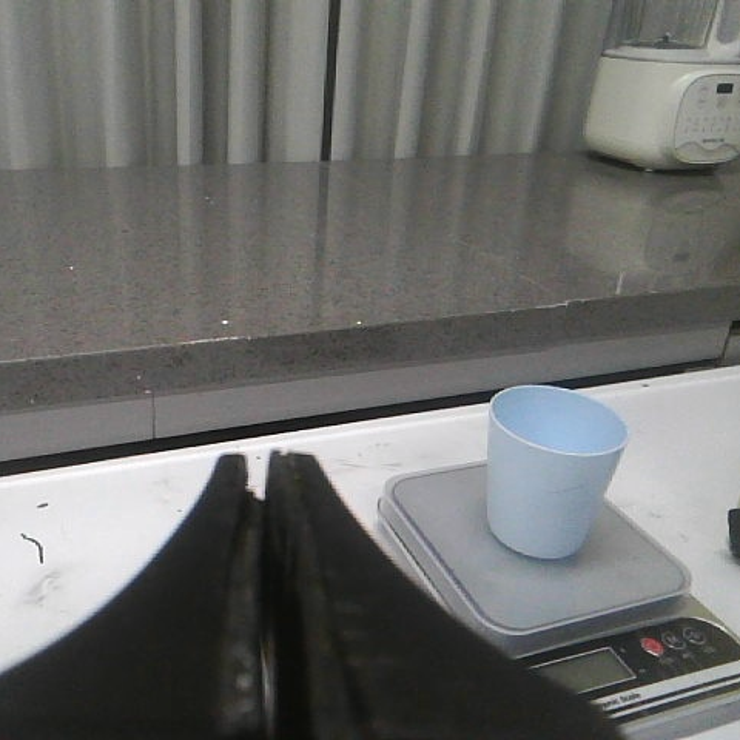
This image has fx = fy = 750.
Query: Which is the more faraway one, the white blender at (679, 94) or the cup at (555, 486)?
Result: white blender
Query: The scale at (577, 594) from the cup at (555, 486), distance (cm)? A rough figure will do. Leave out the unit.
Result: 7
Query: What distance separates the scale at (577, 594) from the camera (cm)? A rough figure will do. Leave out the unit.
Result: 43
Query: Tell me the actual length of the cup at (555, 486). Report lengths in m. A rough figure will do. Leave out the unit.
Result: 0.10
